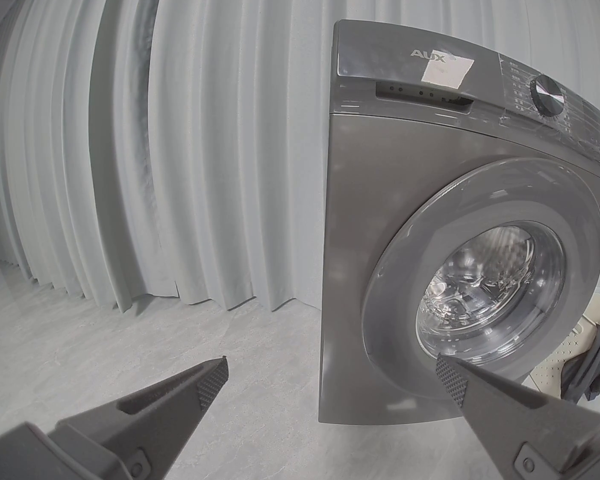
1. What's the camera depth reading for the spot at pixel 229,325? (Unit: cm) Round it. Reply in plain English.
The spot at pixel 229,325 is at a depth of 90 centimetres.
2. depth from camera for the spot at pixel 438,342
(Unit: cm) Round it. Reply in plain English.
The distance between the camera and the spot at pixel 438,342 comes out to 37 centimetres.
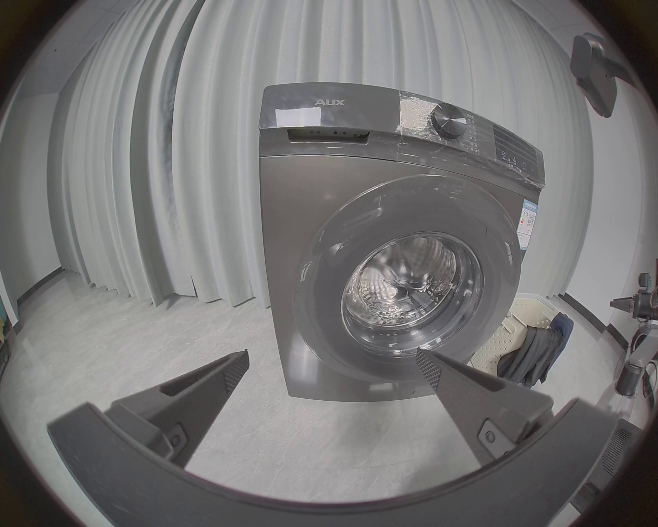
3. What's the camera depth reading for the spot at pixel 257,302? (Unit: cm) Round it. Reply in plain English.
The spot at pixel 257,302 is at a depth of 101 centimetres.
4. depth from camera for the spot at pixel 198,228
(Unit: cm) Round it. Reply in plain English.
The distance between the camera and the spot at pixel 198,228 comes out to 81 centimetres.
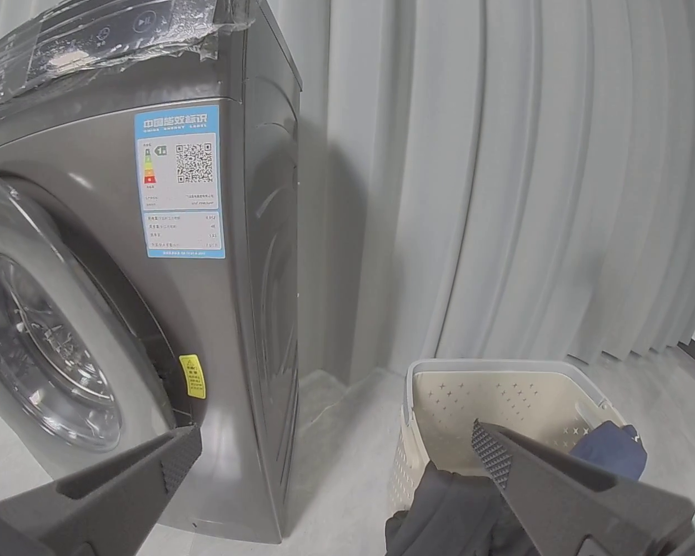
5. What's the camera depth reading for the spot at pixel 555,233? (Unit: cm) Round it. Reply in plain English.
The spot at pixel 555,233 is at a depth of 77 centimetres.
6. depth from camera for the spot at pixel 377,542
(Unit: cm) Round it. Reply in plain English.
The distance between the camera and the spot at pixel 377,542 comes out to 46 centimetres.
